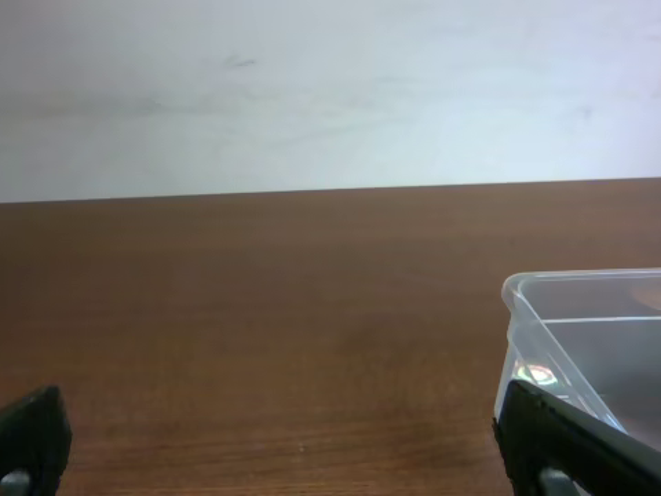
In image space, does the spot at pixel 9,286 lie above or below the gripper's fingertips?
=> above
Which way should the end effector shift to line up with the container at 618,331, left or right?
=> right
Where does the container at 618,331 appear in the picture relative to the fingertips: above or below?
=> above
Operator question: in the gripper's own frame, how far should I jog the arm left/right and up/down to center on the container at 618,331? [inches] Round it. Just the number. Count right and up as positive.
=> 8, -3
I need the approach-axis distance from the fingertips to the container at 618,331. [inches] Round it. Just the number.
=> 6
